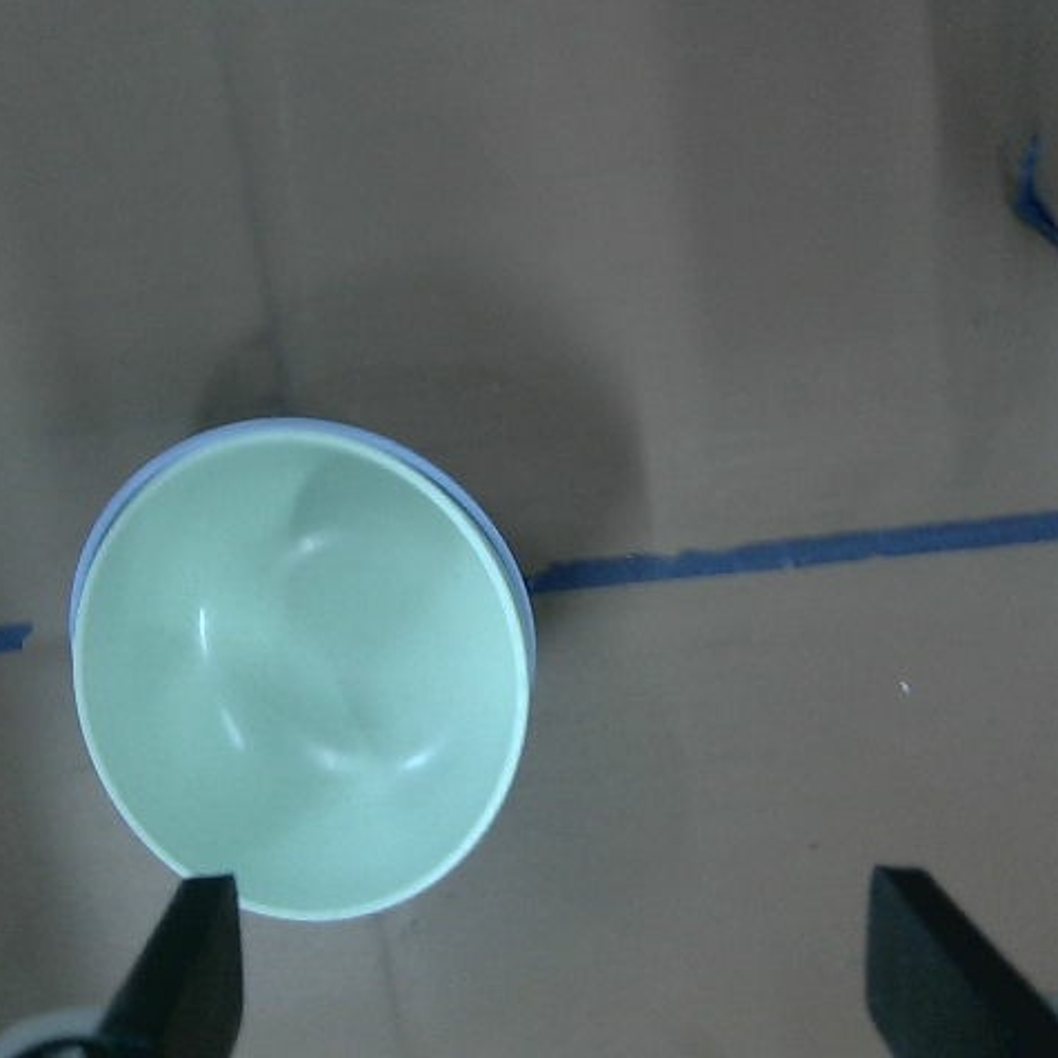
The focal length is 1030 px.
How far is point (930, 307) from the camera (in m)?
0.312
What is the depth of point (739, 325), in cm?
31.8
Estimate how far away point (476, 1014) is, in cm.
38.9
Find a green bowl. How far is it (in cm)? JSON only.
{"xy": [305, 634], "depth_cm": 34.1}
